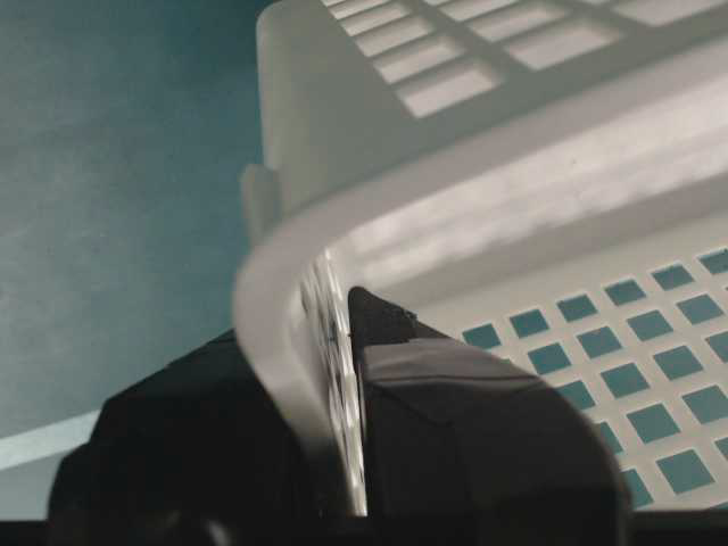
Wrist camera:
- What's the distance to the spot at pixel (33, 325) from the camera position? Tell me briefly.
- The spot at pixel (33, 325) sits about 22.6 cm away.
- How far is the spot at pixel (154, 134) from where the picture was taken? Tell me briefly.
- 20.6 cm.
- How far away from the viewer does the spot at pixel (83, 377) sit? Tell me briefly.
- Depth: 23.7 cm.
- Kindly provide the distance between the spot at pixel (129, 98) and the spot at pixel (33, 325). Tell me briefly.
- It's about 8.0 cm.
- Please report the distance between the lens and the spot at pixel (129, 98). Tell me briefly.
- 20.1 cm from the camera.
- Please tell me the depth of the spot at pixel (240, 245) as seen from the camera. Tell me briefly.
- About 22.5 cm from the camera.
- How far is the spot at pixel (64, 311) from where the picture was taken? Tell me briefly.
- Roughly 22.6 cm from the viewpoint.
